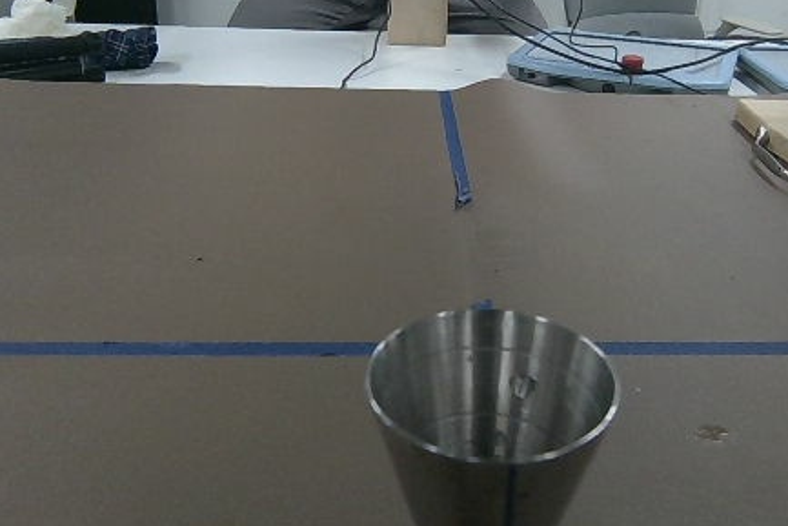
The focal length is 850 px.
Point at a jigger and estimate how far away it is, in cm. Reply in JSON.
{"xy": [494, 403], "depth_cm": 18.1}
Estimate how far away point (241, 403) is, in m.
0.34
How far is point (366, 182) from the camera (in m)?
0.55
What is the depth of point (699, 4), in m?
2.68
